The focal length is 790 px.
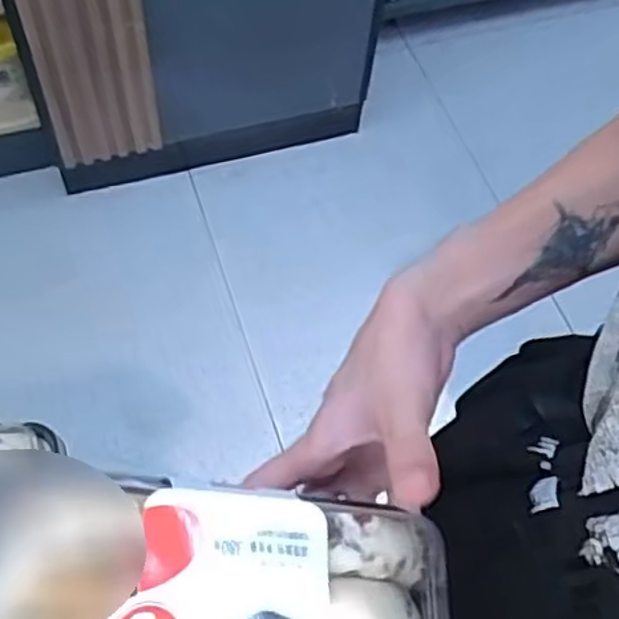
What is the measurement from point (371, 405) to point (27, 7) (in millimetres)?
1085

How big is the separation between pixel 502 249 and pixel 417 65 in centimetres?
147.1

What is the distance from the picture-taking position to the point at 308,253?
156.9 cm

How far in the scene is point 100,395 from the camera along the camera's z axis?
4.169 feet

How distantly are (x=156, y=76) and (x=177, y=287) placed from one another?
374mm

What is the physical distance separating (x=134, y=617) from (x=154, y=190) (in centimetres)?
135.4

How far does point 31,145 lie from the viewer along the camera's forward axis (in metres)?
1.48

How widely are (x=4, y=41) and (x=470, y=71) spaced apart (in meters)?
1.03

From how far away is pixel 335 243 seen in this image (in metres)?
1.61

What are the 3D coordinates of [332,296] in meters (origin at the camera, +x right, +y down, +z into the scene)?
(0.045, -0.024, 1.568)

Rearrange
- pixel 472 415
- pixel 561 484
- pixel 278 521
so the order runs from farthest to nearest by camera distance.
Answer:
pixel 472 415 → pixel 561 484 → pixel 278 521

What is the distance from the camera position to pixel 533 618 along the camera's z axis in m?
0.36

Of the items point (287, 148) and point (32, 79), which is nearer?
point (32, 79)

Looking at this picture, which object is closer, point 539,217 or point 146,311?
point 539,217

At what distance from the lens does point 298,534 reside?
298 mm

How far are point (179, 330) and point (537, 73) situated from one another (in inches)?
42.32

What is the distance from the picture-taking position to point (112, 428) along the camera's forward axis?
1.23m

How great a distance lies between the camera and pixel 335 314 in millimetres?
1546

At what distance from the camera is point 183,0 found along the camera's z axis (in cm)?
120.7

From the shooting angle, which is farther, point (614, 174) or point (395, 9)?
point (395, 9)

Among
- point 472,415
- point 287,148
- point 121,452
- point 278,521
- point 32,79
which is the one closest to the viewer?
point 278,521

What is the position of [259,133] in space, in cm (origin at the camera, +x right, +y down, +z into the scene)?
(-10.2, -35.4, 159.9)

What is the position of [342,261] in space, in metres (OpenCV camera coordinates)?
(0.065, -0.098, 1.609)
